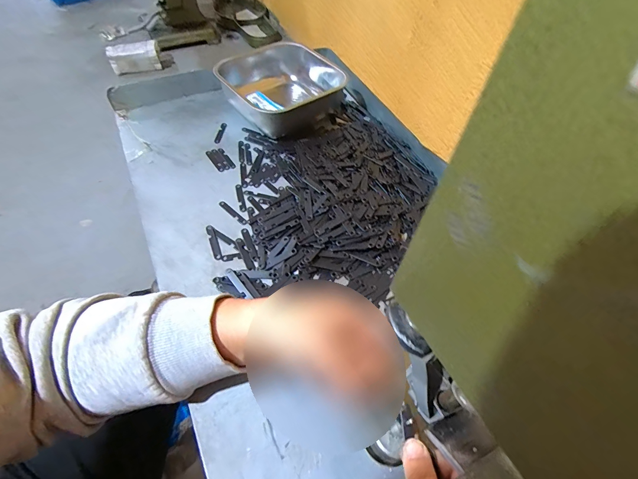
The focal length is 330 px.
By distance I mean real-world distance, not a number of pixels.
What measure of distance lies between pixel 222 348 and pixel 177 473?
1.280 feet

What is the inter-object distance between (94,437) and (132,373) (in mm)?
239

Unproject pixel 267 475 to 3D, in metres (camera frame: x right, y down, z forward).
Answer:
(-0.042, 0.193, 0.271)

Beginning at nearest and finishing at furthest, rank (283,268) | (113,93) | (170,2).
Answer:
(283,268)
(113,93)
(170,2)

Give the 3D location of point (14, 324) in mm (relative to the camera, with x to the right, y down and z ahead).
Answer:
(-245, 69, 266)

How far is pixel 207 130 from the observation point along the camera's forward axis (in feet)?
1.715

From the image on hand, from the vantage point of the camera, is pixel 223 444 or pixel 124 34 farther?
pixel 124 34

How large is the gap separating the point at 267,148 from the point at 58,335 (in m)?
0.357

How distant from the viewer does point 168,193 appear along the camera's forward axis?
45.5 cm

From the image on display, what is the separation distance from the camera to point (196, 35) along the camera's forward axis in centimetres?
221.4

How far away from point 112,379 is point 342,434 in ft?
0.633

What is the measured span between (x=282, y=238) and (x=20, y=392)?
0.260m

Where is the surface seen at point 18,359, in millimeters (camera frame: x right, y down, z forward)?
(-228, 91, 251)

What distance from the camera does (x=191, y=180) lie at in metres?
0.467

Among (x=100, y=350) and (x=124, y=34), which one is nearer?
(x=100, y=350)

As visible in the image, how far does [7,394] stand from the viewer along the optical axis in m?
0.234

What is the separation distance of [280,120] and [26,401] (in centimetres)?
41.7

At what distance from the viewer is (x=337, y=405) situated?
0.298 metres

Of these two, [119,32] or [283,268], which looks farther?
[119,32]

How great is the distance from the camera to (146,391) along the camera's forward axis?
0.854 feet

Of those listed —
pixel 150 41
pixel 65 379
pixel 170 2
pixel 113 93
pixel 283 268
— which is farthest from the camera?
pixel 170 2

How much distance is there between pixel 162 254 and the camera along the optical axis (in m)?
0.391

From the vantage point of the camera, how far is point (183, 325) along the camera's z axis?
10.34 inches
